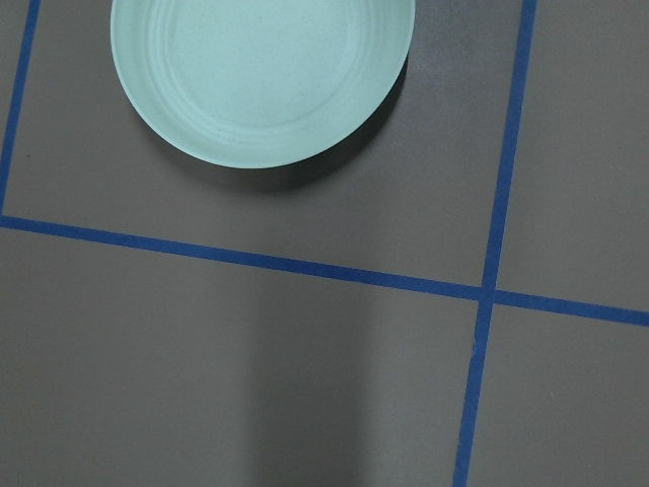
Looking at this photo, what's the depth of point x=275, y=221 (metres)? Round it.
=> 0.37
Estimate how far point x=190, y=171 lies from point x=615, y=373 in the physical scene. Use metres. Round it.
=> 0.35
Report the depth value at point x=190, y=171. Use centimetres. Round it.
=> 38
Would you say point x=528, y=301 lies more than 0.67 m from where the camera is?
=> no
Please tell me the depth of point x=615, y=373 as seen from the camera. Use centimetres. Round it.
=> 33
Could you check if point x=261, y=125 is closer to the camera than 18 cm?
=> no
